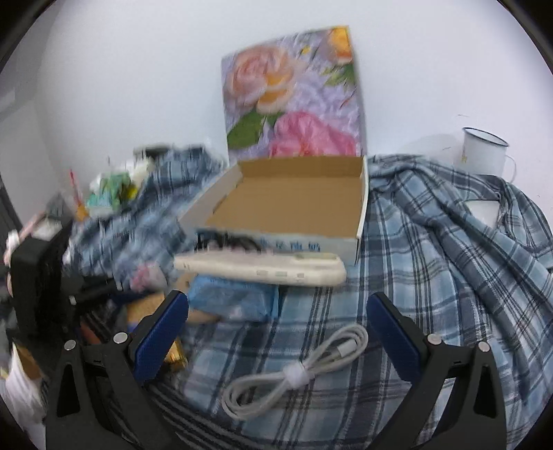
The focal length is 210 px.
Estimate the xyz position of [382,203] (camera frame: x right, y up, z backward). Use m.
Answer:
(0.149, 0.040, -0.269)

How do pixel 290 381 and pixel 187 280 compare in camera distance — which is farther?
pixel 187 280

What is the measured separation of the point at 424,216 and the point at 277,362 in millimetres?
230

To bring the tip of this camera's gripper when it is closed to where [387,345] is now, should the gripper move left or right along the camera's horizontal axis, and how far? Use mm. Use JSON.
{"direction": "right", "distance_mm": 50}

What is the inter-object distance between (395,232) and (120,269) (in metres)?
0.42

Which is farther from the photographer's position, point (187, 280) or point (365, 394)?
point (187, 280)

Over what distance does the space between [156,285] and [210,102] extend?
50.4 centimetres

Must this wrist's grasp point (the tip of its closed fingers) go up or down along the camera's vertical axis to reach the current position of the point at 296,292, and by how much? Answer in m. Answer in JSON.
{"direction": "down", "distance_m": 0.022}

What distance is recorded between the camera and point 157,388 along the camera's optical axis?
0.13 metres

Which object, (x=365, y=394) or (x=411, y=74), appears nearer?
(x=365, y=394)

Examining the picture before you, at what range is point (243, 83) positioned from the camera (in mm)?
382

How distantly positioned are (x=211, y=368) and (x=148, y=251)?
8.68 inches

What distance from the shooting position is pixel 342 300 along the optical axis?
0.584ft

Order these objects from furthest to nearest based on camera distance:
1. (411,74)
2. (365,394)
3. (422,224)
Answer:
(411,74) → (422,224) → (365,394)

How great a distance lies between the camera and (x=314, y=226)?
0.26 meters

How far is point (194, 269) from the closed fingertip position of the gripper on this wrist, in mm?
76

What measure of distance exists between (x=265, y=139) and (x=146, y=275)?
0.34m

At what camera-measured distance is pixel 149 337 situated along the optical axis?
6.5 centimetres

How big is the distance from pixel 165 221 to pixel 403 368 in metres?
0.41

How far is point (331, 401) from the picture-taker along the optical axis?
111 millimetres

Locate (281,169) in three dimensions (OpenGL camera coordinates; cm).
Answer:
(1.1, 11.1, -37.1)

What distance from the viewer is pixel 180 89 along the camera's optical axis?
487mm

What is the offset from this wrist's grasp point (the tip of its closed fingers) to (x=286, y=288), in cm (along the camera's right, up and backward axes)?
(0.9, -1.9, -7.4)

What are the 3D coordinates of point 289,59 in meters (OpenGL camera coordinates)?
(0.027, 0.339, -0.318)

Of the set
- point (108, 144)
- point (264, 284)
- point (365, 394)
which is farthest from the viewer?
point (108, 144)

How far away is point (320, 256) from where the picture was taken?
18.8 centimetres

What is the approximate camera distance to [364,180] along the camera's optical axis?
0.25 metres
